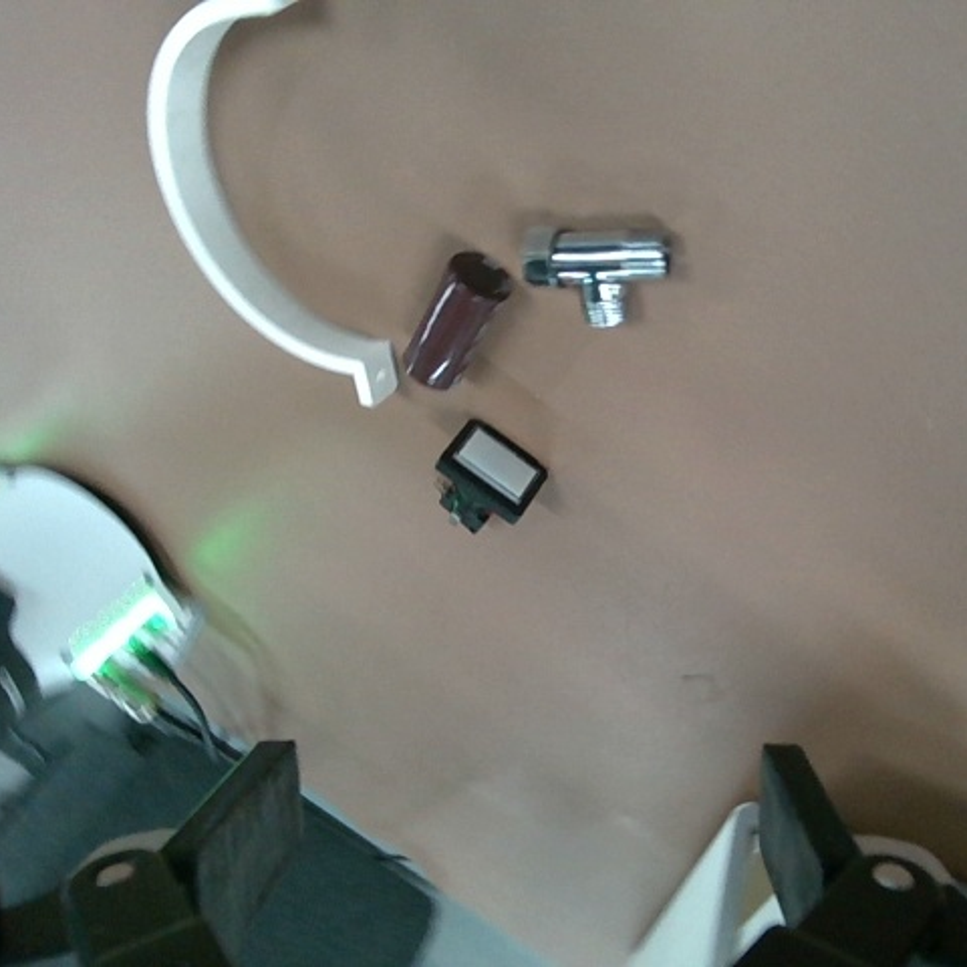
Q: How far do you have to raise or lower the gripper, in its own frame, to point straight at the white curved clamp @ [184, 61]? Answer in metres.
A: up by 0.226
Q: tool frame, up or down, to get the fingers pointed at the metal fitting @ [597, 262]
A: up
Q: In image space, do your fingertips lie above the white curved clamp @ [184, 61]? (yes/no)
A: no
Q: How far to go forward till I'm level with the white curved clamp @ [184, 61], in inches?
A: 6.9
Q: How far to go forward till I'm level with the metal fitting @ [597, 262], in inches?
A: 6.1
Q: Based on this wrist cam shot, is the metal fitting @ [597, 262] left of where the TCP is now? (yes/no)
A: no
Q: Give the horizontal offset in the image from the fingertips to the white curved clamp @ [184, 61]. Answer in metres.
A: left by 0.153
